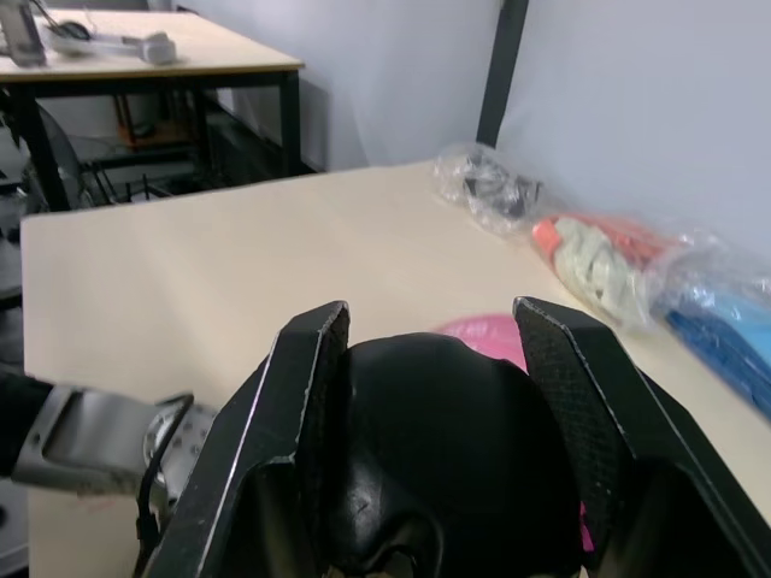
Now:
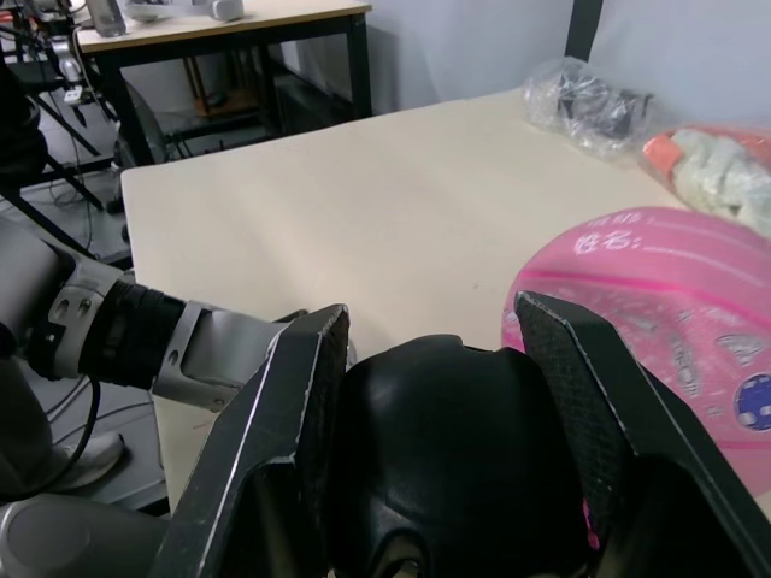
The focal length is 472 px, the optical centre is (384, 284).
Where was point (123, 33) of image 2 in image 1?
[43, 65]
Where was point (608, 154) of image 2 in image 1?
[504, 232]
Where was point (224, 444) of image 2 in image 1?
on the gripper
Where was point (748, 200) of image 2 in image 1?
[607, 288]
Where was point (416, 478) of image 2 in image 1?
on the gripper
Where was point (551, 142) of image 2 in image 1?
[455, 217]
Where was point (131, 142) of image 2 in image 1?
[41, 173]
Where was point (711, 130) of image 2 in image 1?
[586, 220]
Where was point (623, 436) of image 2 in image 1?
on the gripper
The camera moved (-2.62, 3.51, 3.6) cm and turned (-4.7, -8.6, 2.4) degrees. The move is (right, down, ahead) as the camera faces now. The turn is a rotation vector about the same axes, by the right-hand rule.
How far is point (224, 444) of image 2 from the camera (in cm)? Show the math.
Same point in image 1: it moves with the camera, so can't triangulate
Estimated depth ≈ 6.1 cm
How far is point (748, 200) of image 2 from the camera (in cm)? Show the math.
Same point in image 1: (607, 288)
Lens distortion: too large to triangulate
Estimated depth ≈ 49.3 cm
